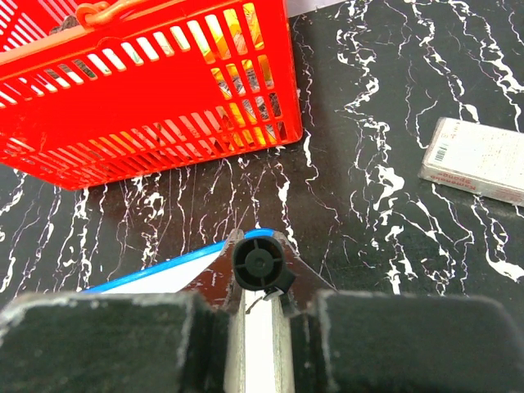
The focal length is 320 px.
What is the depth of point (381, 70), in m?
0.44
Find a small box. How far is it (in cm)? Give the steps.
Location: (472, 157)
Edges: (470, 191), (489, 126)
Span in pixels = √((489 − 470)² + (191 − 126)²) = 68 px
Physical span ≈ 7.2 cm
Distance = focal length × physical span / span in pixels = 320 × 7.2 / 68 = 33.9 cm
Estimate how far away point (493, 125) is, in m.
0.36
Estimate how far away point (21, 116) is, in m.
0.33
